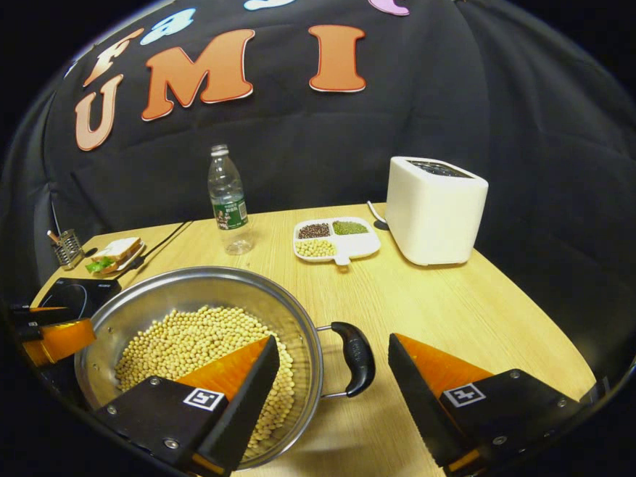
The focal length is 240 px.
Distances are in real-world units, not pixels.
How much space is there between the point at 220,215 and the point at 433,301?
36.9 cm

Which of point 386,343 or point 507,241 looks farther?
point 507,241

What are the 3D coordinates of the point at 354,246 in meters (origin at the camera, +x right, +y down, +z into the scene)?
(0.061, 0.015, 0.390)

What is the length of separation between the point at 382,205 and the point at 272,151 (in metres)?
0.34

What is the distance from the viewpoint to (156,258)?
0.41 metres

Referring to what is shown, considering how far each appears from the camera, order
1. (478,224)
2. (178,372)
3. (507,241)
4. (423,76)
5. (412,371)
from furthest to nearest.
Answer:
(507,241) > (423,76) > (478,224) > (178,372) > (412,371)

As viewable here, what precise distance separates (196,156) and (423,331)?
2.271 feet

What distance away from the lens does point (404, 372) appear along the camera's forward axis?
10.7 cm

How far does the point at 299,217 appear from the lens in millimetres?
564

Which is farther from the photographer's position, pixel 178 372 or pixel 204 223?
pixel 204 223

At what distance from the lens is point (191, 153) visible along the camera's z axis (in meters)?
0.55

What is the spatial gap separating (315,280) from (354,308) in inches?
3.29

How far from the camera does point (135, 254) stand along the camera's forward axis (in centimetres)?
41.0

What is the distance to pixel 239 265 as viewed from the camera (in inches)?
15.37

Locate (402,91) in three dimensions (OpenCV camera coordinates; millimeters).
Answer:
(233, -475, 504)

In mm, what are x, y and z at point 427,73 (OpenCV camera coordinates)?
(318, -565, 468)

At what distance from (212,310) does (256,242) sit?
0.23 meters

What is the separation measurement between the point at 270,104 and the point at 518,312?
0.72 metres

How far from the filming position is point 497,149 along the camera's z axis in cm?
54.8

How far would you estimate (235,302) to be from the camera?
25.6 centimetres

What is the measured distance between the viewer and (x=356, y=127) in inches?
22.10

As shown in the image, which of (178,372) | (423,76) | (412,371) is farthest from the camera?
(423,76)

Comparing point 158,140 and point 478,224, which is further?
point 158,140
